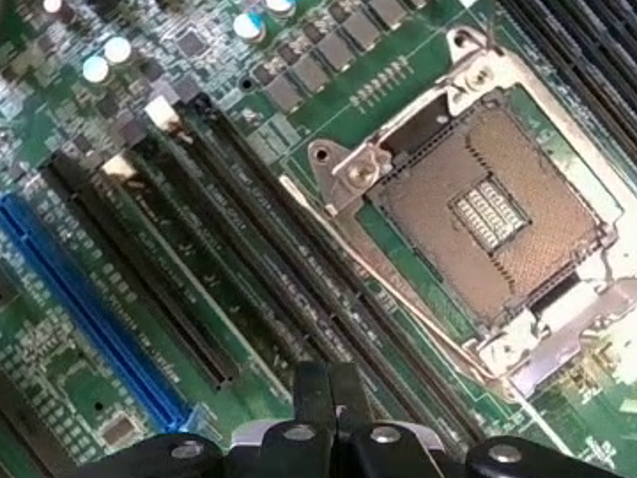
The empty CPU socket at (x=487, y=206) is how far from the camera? 22.0 centimeters.
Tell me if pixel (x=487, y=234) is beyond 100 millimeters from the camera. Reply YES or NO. YES.
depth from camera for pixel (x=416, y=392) It's roughly 22.3 centimeters from the lens.
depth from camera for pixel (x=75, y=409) It's 22.6 centimeters away.
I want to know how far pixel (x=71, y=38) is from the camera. About 21.7 centimeters.
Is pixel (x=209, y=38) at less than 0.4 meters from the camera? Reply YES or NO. YES.
